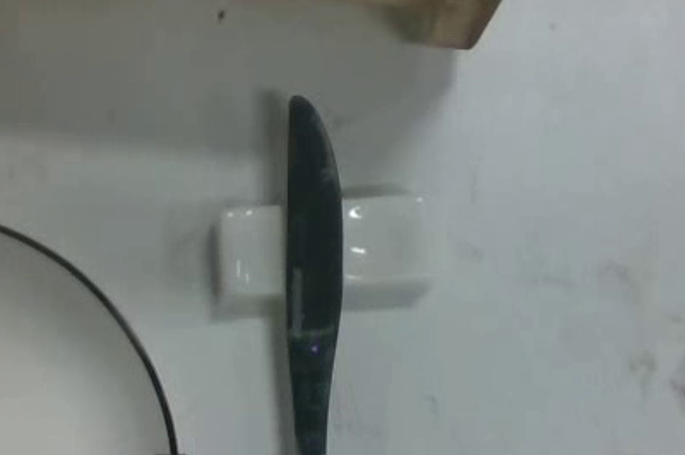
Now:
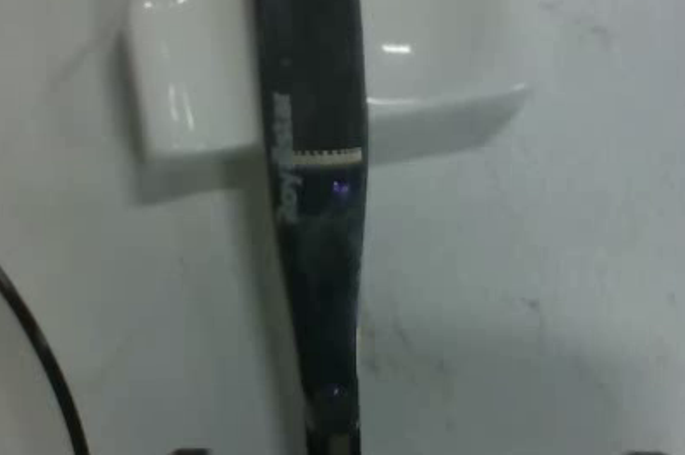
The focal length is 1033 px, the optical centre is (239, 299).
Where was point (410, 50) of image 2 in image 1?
[365, 251]
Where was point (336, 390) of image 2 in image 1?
[313, 437]
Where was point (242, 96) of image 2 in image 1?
[276, 267]
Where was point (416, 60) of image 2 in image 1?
[370, 257]
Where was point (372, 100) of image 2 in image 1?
[345, 275]
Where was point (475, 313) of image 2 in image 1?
[398, 402]
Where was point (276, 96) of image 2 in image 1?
[294, 270]
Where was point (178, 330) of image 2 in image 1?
[228, 395]
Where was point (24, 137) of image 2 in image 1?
[152, 279]
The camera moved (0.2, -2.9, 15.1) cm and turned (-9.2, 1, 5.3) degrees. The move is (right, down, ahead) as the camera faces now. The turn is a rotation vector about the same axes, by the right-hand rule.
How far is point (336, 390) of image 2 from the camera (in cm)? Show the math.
In image 1: (313, 437)
Lens distortion: small
Corrected for the turn = (313, 437) rotated by (9.2, -1, -5.3) degrees = (299, 264)
Parallax in y = 264 - 390 = -126 px
Pixels from centre = 264 - 299 = -35 px
Depth = (focal length * move down - pixels from centre * move ahead) / parallax = (1033 * (-2.9) - (-35) * 15.1) / (-126) = (-2995.7 - (-528.5)) / (-126) = -2467.2 / (-126) = 19.6 cm
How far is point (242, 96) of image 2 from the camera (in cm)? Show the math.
In image 1: (276, 267)
Lens distortion: small
Corrected for the turn = (276, 267) rotated by (9.2, -1, -5.3) degrees = (248, 96)
Parallax in x = 248 - 242 = 6 px, too small to triangulate
Depth by eye: about 18.6 cm
